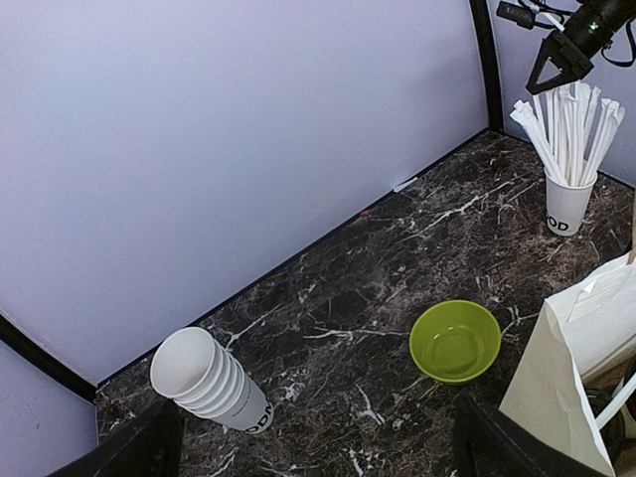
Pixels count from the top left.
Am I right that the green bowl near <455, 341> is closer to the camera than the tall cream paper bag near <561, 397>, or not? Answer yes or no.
no
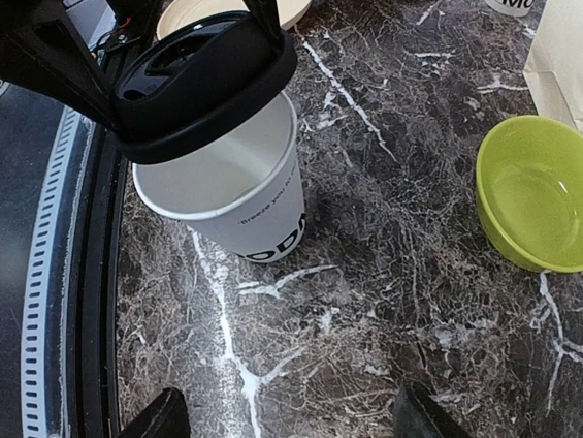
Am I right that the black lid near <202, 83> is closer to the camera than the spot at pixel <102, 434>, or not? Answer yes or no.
yes
